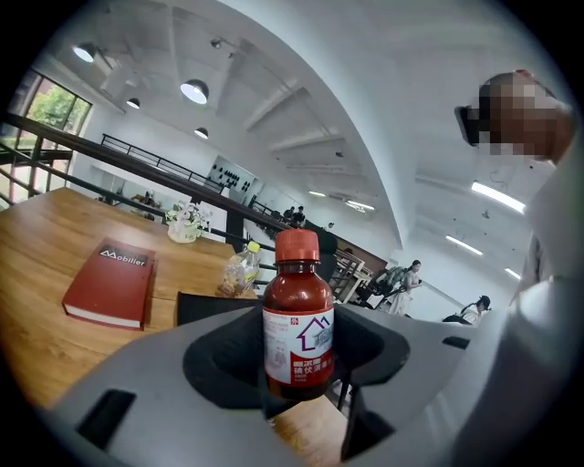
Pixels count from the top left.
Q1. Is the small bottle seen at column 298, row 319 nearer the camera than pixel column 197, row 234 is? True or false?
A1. True.

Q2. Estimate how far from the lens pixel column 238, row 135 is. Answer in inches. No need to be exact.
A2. 188 in.

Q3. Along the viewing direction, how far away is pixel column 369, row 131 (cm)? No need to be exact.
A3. 117 cm.

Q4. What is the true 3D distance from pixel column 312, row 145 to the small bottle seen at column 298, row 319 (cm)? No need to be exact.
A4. 487 cm.

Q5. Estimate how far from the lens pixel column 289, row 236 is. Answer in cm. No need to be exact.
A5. 8 cm.

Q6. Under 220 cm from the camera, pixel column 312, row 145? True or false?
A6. False.

